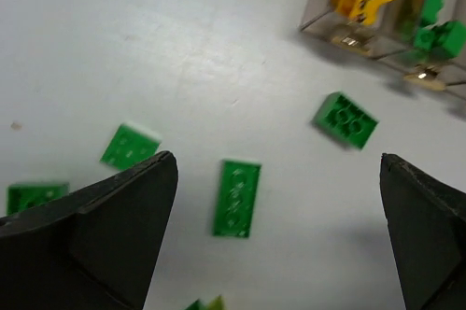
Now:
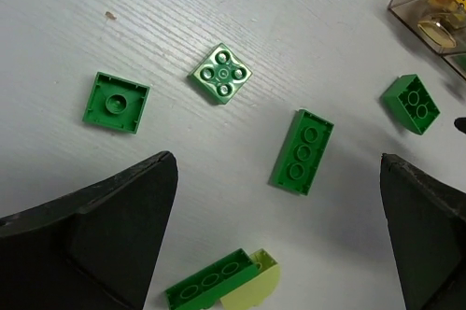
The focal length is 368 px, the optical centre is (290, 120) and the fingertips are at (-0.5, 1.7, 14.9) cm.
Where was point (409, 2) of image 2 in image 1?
[313, 22]
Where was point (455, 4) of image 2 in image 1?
[351, 19]
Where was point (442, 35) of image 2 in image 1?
[356, 46]
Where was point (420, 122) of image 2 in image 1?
[357, 138]
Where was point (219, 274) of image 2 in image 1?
out of view
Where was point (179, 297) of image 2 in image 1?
out of view
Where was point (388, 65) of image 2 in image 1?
[314, 86]
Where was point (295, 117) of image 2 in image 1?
[220, 167]
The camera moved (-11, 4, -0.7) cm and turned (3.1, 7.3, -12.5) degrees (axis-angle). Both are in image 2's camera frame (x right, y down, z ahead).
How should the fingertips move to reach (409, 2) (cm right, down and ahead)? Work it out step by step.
In image 1: (313, 22)
Lens distortion: small
Corrected for the turn = (313, 22) rotated by (-3.1, -7.3, 12.5) degrees = (285, 45)
Parallax in x = 285 - 409 = -124 px
Pixels from centre = 285 - 290 = -5 px
Depth = (focal length · move right - pixels from centre · move ahead) / parallax = (368 · (-11) - (-5) · (-0.7)) / (-124) = (-4048 - 3.5) / (-124) = -4051.5 / (-124) = 32.7 cm
Right of the camera = (x - centre x) · depth / focal length = (409 - 290) · 32.7 / 368 = 10.6 cm
Down from the camera = (y - centre y) · depth / focal length = (2 - 120) · 32.7 / 368 = -10.5 cm
Offset = (right, down, depth) - fingertips = (10.6, -10.5, 32.7) - (-0.5, 1.7, 14.9) = (11.1, -12.2, 17.8) cm
Is that point where the fingertips would close? no
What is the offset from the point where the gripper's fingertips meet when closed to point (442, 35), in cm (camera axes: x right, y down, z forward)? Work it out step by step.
In image 1: (356, 46)
Lens distortion: small
Corrected for the turn = (356, 46) rotated by (-3.1, -7.3, 12.5) degrees = (320, 78)
Parallax in x = 320 - 442 = -122 px
Pixels from centre = 320 - 290 = 30 px
Depth = (focal length · move right - pixels from centre · move ahead) / parallax = (368 · (-11) - 30 · (-0.7)) / (-122) = (-4048 - (-21)) / (-122) = -4027 / (-122) = 33.0 cm
Right of the camera ≈ 13.8 cm
Down from the camera ≈ -7.7 cm
Offset = (right, down, depth) - fingertips = (13.8, -7.7, 33.0) - (-0.5, 1.7, 14.9) = (14.3, -9.4, 18.1) cm
Is that point where the fingertips would close? no
